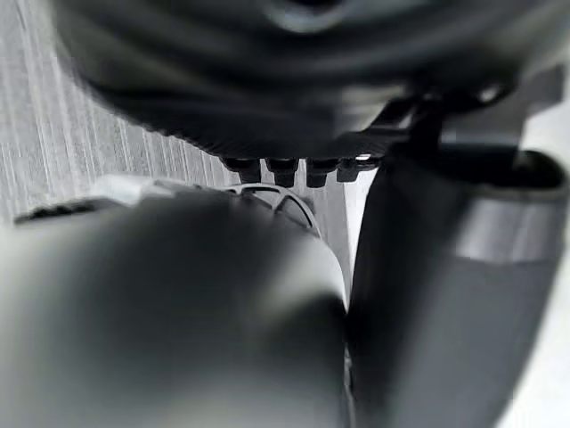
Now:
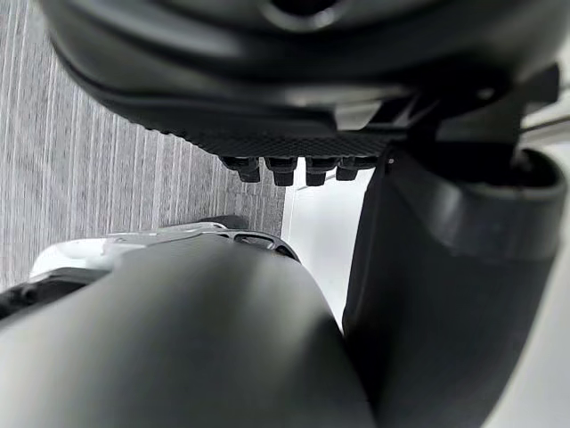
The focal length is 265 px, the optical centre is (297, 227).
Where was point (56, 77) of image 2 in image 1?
hidden
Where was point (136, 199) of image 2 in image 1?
hidden
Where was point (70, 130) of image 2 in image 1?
[145, 150]
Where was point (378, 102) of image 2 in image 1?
on the gripper
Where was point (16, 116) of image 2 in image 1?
[96, 148]
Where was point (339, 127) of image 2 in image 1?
on the gripper
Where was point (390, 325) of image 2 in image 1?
on the gripper
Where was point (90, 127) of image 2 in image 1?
[161, 144]
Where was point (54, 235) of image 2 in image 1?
hidden
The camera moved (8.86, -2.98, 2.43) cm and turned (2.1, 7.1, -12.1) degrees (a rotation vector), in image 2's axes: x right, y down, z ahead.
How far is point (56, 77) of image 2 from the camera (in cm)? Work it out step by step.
Match in image 1: hidden, so can't triangulate
Depth by eye ≈ 51.4 cm
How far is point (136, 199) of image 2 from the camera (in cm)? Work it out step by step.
Match in image 1: hidden, so can't triangulate
Depth by eye ≈ 56.9 cm
